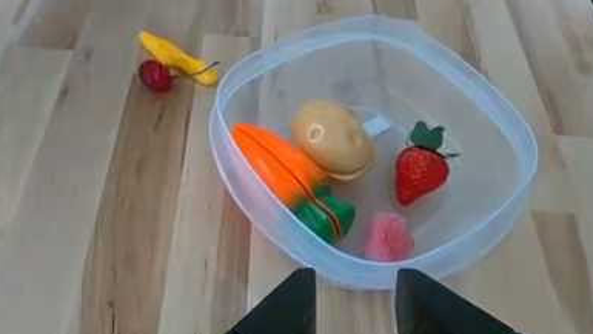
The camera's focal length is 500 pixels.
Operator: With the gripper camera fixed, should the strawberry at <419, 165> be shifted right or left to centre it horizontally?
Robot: Left
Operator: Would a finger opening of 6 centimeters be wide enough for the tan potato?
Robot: Yes
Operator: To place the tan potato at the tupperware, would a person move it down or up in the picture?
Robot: Up
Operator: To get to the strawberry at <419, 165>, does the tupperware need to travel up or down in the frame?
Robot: Down
